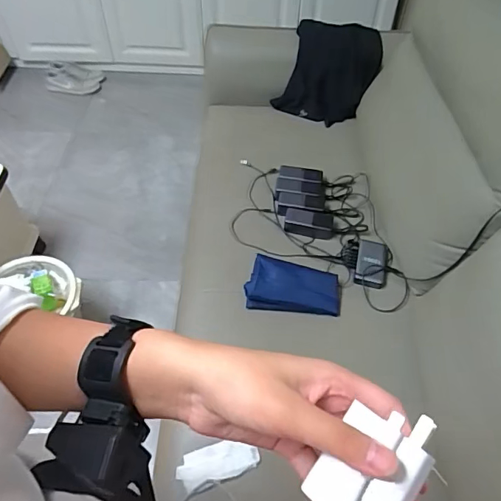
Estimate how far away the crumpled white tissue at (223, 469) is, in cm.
84.5
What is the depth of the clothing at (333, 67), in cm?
153.9
